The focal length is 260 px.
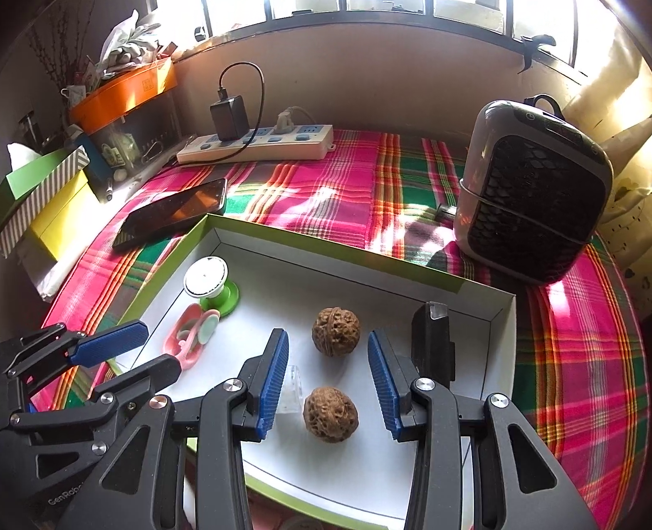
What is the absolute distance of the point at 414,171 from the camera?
11.46 inches

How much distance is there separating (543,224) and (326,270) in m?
0.16

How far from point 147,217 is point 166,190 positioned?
0.08m

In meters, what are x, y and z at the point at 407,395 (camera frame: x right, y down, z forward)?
(0.026, 0.042, 0.072)

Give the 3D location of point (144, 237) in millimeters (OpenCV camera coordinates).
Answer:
(-209, -33, 239)

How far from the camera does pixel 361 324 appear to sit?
164 millimetres

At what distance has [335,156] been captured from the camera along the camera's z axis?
32.4cm

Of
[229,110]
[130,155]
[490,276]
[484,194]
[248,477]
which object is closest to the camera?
[248,477]

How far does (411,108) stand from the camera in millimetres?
357

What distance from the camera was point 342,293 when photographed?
0.18m

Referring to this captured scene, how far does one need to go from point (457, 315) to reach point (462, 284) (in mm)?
30

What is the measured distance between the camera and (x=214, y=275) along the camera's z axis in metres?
0.16

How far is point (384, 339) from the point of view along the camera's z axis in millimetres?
109

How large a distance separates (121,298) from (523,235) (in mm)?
354

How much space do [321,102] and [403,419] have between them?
47.5 centimetres

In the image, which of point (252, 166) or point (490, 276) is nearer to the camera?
point (490, 276)

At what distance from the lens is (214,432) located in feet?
0.18

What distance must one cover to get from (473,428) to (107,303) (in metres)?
0.31

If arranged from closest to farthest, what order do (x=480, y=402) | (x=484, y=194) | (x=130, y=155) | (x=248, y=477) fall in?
(x=480, y=402)
(x=248, y=477)
(x=484, y=194)
(x=130, y=155)

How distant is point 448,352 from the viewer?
0.12 meters

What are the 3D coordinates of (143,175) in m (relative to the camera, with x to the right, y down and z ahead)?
(-0.365, -0.182, 0.394)

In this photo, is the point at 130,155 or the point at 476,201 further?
the point at 130,155

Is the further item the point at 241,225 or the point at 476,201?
the point at 241,225
